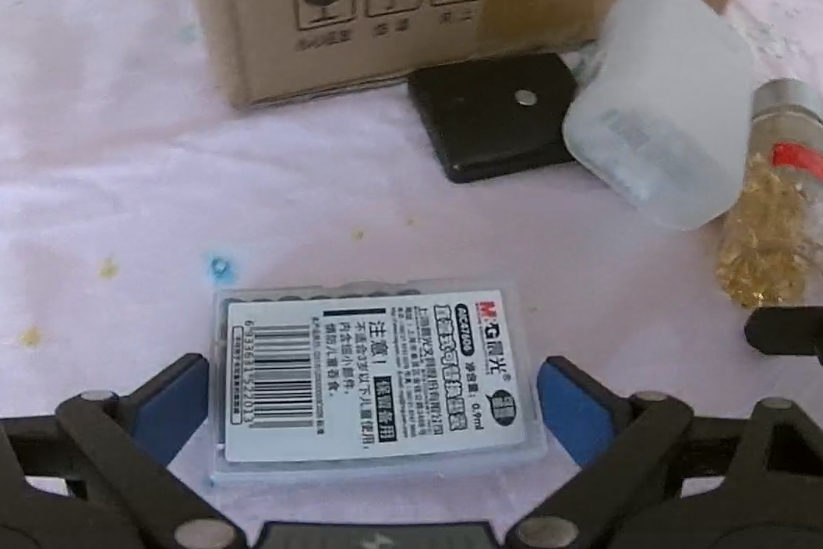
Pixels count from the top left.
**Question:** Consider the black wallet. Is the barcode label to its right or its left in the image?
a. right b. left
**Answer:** b

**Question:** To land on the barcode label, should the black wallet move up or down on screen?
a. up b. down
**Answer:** b

